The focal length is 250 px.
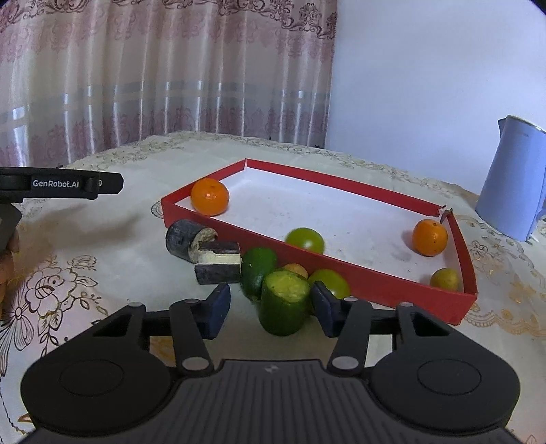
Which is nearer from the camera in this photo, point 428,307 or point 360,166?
point 428,307

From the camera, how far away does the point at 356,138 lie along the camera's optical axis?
3.944ft

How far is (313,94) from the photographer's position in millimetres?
1222

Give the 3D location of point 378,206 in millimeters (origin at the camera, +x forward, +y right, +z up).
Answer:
(343, 154, 32)

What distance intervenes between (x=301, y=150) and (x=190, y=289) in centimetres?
52.4

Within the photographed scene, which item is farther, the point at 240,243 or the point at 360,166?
the point at 360,166

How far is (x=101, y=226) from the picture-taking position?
259 millimetres

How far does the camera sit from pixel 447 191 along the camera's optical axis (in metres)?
0.498

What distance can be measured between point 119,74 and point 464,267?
102.1 cm

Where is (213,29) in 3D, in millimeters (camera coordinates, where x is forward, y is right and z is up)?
(762, -228, 781)

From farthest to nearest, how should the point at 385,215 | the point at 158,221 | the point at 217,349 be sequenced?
the point at 385,215 → the point at 158,221 → the point at 217,349

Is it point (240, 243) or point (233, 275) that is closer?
point (233, 275)

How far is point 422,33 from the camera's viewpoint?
0.728m

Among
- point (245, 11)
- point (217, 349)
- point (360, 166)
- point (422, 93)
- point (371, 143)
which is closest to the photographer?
point (217, 349)

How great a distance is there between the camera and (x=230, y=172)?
0.367 meters

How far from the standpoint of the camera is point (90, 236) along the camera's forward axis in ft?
0.778

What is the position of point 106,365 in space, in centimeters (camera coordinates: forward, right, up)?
(4.8, -4.2, -3.5)

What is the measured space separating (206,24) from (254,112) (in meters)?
0.449

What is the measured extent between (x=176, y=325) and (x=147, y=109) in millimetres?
944

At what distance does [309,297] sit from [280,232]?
124mm

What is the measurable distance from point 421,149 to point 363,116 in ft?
1.113

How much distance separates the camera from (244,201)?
1.106ft

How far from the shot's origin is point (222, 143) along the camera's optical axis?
0.631m
